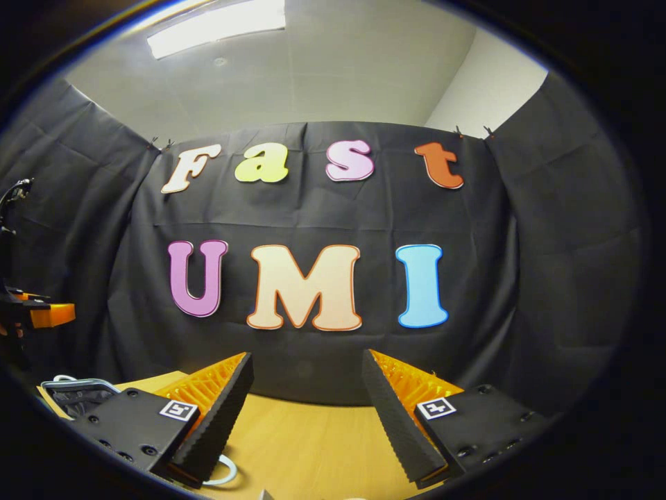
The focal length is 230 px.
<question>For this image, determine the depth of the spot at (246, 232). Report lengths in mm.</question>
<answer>Roughly 746 mm</answer>
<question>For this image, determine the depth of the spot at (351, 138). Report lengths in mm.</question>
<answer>Roughly 886 mm</answer>
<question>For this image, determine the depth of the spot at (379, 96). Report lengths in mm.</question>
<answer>Roughly 1683 mm</answer>
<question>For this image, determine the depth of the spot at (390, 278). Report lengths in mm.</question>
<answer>Roughly 705 mm</answer>
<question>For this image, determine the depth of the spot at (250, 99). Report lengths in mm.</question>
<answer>Roughly 1705 mm</answer>
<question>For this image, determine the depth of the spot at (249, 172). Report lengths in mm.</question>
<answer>Roughly 844 mm</answer>
